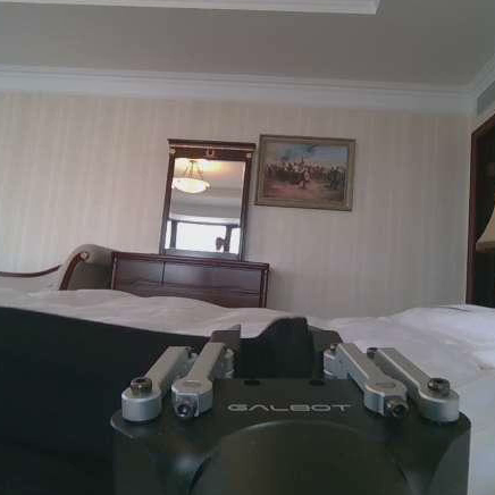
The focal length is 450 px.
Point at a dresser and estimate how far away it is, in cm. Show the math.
Pixel: (226, 283)
Endpoints: (112, 273), (266, 286)
Size in pixels = √((266 - 112)² + (286 - 273)²) = 155 px
Physical size ≈ 112.7 cm
Distance from the camera = focal length · physical size / size in pixels = 450 · 112.7 / 155 = 327.2 cm
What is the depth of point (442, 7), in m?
2.726
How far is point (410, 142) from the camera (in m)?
3.703
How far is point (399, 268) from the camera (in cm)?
358.6
